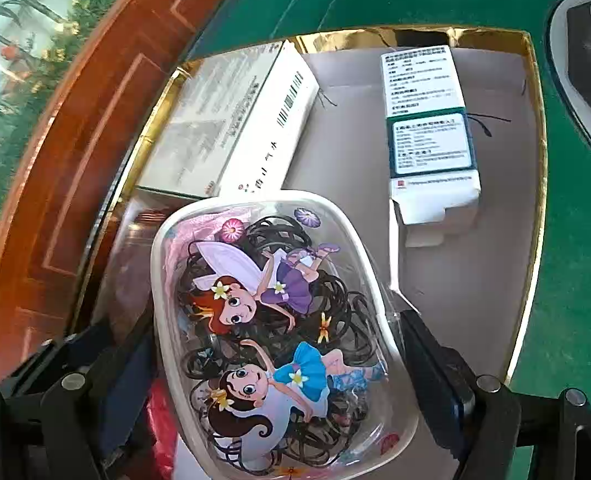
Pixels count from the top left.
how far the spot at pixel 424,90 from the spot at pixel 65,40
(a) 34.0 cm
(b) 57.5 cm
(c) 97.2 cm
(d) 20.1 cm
(c) 97.2 cm
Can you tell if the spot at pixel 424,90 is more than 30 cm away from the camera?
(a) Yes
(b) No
(b) No
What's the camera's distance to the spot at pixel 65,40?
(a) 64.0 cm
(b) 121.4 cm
(a) 64.0 cm
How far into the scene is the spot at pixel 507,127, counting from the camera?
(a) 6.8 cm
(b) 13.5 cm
(b) 13.5 cm
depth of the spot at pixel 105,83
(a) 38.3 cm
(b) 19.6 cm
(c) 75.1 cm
(c) 75.1 cm
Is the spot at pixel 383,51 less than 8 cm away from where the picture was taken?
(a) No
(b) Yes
(a) No
